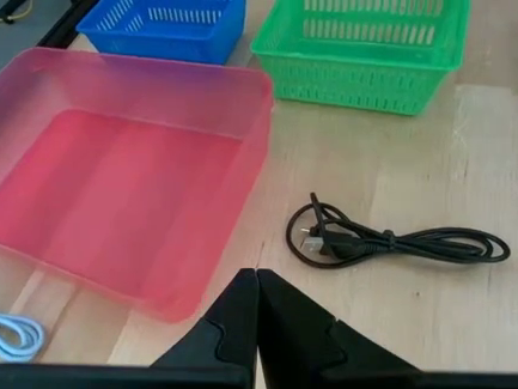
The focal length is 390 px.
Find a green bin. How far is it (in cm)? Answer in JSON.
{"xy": [384, 73], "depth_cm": 28.5}
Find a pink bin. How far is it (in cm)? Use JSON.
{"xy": [89, 169], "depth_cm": 35.6}
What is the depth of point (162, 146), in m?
0.355
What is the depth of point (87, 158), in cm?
36.5
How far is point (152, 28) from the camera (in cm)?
45.9
